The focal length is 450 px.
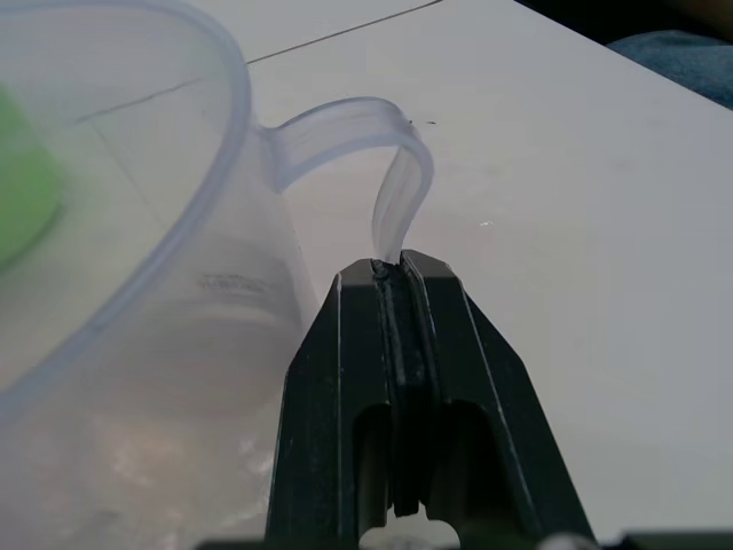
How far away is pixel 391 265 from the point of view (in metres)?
0.083

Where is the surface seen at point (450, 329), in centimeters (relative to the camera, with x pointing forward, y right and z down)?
(6.6, 1.2, 0.8)

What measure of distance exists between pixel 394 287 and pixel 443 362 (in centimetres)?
1.8

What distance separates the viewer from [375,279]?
0.253 ft

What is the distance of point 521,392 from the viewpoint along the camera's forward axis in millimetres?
60

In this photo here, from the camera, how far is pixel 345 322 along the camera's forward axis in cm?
6.7

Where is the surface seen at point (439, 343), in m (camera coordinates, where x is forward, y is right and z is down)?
(0.064, 0.010, 0.010)

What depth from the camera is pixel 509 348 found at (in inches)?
2.54

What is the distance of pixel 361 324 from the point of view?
0.067 m

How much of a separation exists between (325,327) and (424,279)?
18 mm

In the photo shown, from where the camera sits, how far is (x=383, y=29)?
27.9cm

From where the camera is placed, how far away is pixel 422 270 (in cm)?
7.7
